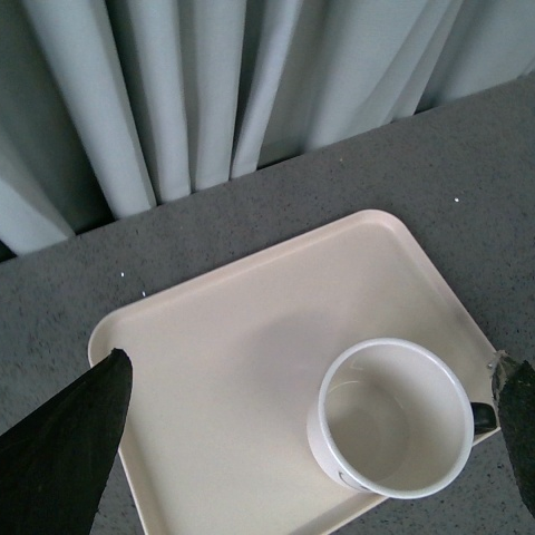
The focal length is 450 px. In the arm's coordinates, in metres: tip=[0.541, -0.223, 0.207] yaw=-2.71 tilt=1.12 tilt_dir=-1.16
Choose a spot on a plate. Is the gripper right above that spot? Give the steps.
Plate: pixel (247, 336)
Where the gripper would land: (253, 506)
Gap right in the picture ≈ -0.009 m
Gap up in the picture ≈ 0.129 m
Picture right, in the arm's axes = (cos(yaw), sin(yaw)) = (cos(-2.71), sin(-2.71)) = (-0.908, -0.418)
Picture up, in the arm's axes = (-sin(yaw), cos(yaw)) = (0.418, -0.908)
Move = gap right × picture right + gap up × picture up = -0.009 × (-0.908, -0.418) + 0.129 × (0.418, -0.908) = (0.062, -0.113) m
Target = tip + move = (0.541, -0.223) + (0.062, -0.113) = (0.603, -0.336) m
Distance to move = √(0.062² + (-0.113)²) = 0.129 m
Lined up (within 0.02 m)? 0.129 ≥ 0.02, so no
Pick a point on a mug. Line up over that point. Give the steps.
Mug: pixel (391, 418)
Where the gripper would land: (253, 506)
Gap right in the picture ≈ 0.106 m
Gap up in the picture ≈ 0.062 m
Picture right, in the arm's axes = (cos(yaw), sin(yaw)) = (cos(-2.71), sin(-2.71)) = (-0.908, -0.418)
Picture up, in the arm's axes = (-sin(yaw), cos(yaw)) = (0.418, -0.908)
Move = gap right × picture right + gap up × picture up = 0.106 × (-0.908, -0.418) + 0.062 × (0.418, -0.908) = (-0.070, -0.101) m
Target = tip + move = (0.541, -0.223) + (-0.070, -0.101) = (0.471, -0.324) m
Distance to move = √((-0.070)² + (-0.101)²) = 0.123 m
Lined up before the move (within 0.02 m)? 0.123 ≥ 0.02, so no
